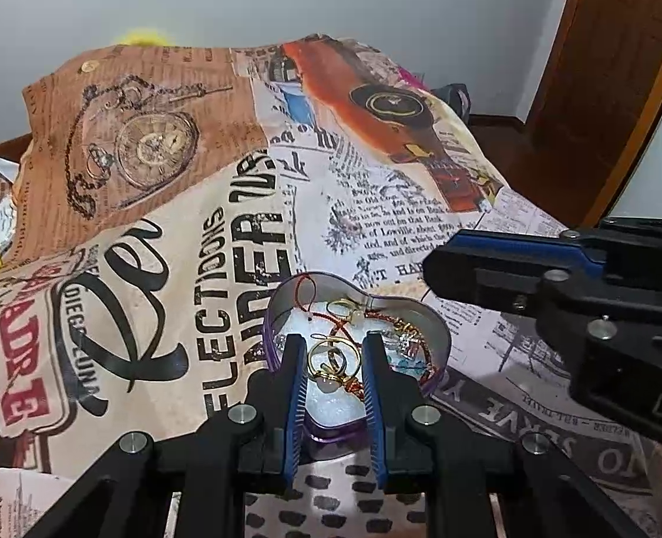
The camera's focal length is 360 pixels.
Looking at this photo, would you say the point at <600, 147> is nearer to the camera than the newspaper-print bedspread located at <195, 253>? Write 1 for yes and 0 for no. 0
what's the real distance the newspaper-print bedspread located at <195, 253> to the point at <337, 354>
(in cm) 14 cm
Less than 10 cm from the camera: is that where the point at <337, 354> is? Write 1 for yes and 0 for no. 0
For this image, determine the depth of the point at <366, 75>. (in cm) 64 cm
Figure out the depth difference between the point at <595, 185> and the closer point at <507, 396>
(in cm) 131 cm
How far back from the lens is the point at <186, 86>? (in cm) 48 cm
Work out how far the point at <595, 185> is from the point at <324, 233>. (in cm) 190 cm
